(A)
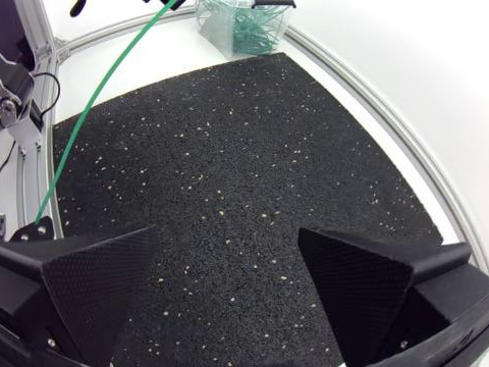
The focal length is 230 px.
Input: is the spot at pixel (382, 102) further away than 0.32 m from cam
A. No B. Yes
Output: B
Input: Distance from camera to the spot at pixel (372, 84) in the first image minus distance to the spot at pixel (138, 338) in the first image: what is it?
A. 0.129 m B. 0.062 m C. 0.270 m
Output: C
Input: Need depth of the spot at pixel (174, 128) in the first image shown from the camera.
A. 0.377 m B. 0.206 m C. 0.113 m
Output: A
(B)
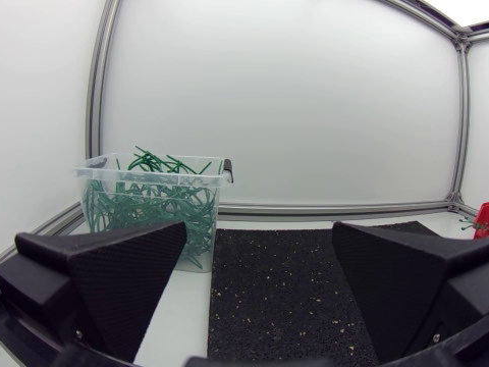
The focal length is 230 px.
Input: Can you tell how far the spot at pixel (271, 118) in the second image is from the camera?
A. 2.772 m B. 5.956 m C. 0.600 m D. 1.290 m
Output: C
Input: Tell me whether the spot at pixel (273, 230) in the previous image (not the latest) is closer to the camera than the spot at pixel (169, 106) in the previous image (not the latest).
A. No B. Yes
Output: B
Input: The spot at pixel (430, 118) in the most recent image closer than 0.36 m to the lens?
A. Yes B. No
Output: B
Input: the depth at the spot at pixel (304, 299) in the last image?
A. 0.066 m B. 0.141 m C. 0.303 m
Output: C
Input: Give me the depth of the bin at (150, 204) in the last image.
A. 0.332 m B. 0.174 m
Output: A
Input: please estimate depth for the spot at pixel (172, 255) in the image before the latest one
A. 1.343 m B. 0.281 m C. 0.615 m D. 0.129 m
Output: B
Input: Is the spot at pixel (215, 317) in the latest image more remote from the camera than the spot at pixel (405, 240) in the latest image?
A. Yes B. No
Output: A
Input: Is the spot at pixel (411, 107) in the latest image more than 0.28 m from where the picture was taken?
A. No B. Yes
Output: B
